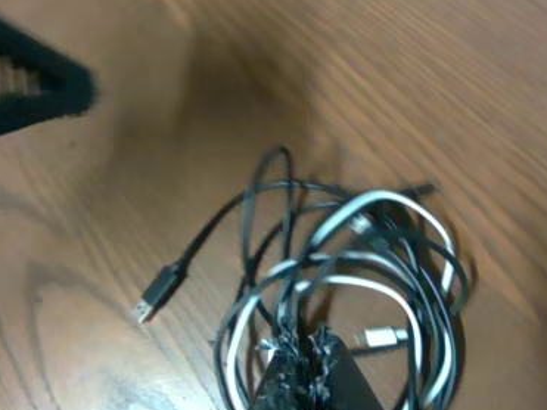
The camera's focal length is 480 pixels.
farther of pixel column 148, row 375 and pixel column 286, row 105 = Pixel column 286, row 105
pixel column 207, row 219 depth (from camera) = 34.6 cm
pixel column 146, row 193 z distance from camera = 36.3 cm
